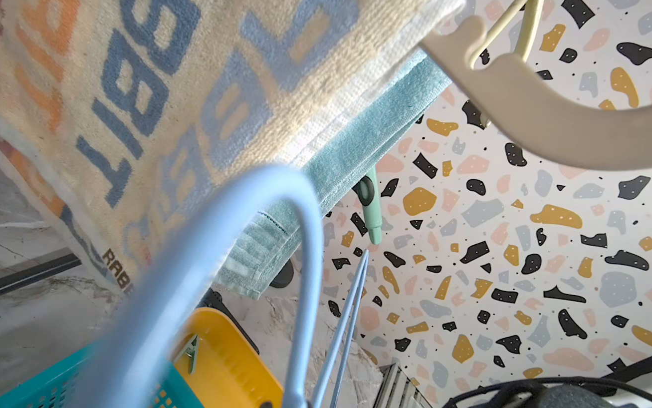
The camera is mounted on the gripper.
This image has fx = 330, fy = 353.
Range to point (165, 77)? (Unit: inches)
7.8 in

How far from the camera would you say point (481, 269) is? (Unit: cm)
71.4 cm

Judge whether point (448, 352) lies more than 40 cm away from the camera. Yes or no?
yes

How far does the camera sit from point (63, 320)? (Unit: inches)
15.3 in

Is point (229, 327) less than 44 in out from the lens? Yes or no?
yes

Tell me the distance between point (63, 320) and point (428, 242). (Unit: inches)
25.9 in

